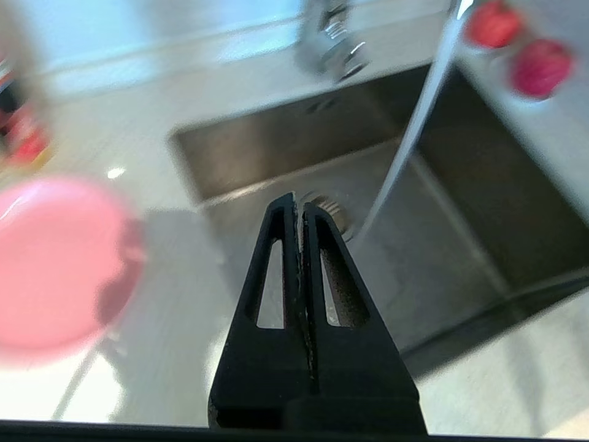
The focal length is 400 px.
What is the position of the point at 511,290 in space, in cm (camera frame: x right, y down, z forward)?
(39.3, 12.7, 77.1)

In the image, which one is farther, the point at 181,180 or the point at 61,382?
the point at 181,180

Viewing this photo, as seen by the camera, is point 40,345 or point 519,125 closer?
point 40,345

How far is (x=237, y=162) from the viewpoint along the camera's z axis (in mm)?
687

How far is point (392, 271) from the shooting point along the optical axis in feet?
2.502

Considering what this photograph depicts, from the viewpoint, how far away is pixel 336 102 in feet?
2.213

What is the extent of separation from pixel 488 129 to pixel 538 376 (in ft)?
1.373

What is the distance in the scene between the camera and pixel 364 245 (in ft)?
2.546

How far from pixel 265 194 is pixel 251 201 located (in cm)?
3.1

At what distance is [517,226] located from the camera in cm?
72.6

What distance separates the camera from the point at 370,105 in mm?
728

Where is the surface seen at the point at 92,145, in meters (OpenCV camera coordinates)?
(-0.257, -0.097, 0.490)

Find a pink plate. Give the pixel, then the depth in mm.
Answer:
(29, 263), 407 mm

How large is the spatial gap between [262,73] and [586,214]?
508 millimetres

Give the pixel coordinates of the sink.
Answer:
(524, 203)

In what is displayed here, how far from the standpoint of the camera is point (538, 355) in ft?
1.535

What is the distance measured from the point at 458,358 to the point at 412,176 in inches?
18.94

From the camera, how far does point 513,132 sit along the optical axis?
67.6 centimetres

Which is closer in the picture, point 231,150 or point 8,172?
point 8,172
